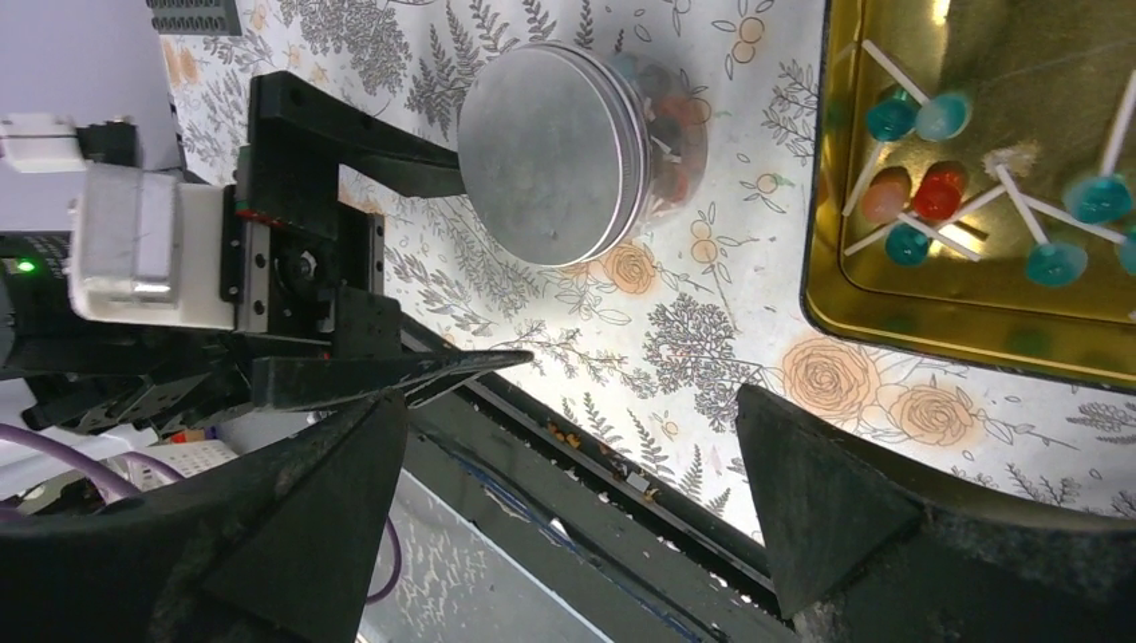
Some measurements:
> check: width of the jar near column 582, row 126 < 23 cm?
Yes.
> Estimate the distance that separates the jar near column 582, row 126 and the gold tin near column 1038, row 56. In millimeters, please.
140 mm.
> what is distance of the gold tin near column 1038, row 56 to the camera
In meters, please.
0.172 m.
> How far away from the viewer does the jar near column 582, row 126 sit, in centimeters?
20.2 cm.
